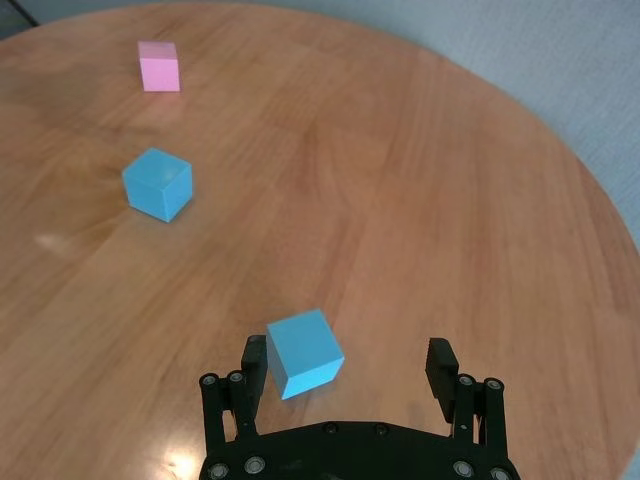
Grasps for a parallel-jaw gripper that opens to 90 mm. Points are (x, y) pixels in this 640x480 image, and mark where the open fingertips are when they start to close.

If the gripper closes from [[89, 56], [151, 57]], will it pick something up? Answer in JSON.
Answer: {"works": false, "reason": "misses"}

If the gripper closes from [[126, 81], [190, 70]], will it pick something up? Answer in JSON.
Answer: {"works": true}

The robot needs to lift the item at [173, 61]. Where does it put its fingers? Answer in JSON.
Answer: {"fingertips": [[129, 76], [190, 76]]}

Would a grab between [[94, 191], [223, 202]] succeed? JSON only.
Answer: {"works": true}

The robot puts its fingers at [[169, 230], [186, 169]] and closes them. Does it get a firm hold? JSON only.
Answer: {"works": true}

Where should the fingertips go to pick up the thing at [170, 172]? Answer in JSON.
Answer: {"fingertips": [[96, 201], [220, 188]]}

